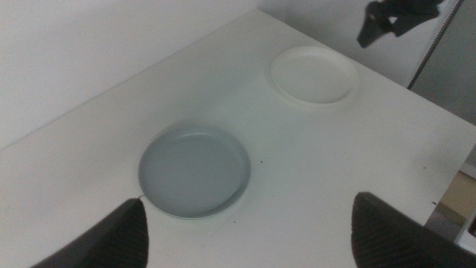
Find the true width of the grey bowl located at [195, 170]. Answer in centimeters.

18.5 cm wide.

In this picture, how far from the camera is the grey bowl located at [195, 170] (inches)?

Approximately 23.3 in.

